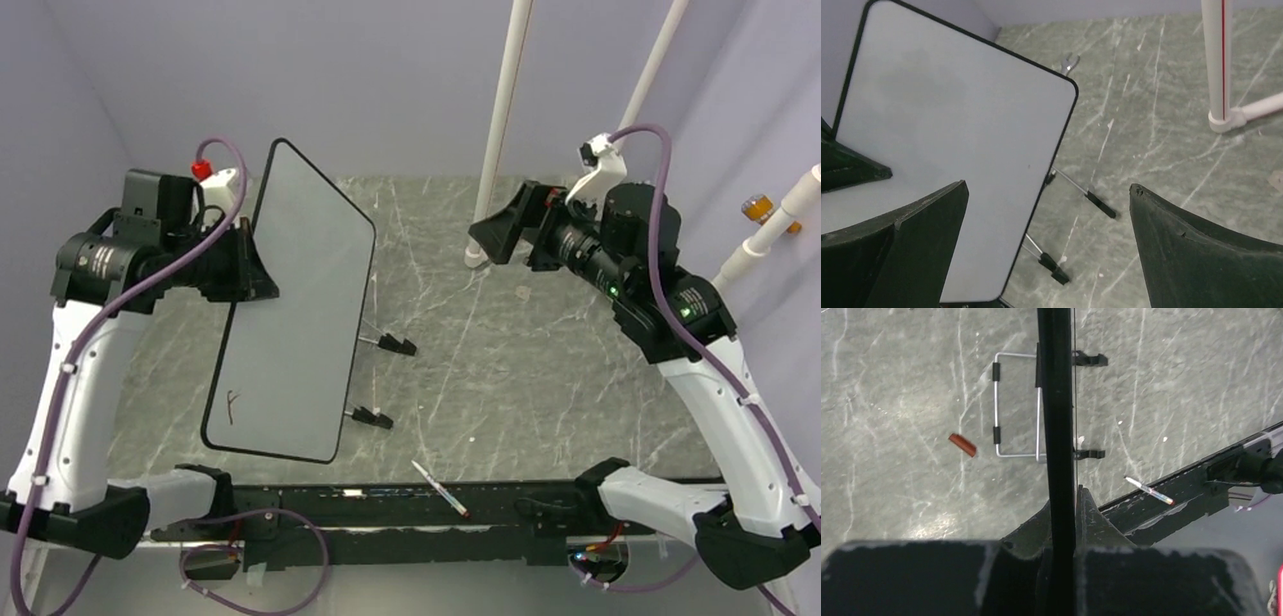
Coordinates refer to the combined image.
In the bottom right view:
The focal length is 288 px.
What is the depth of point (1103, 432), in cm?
50.2
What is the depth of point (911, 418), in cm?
38.3
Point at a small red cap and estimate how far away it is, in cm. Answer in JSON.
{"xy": [962, 444], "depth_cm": 40.3}
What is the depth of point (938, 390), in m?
0.390
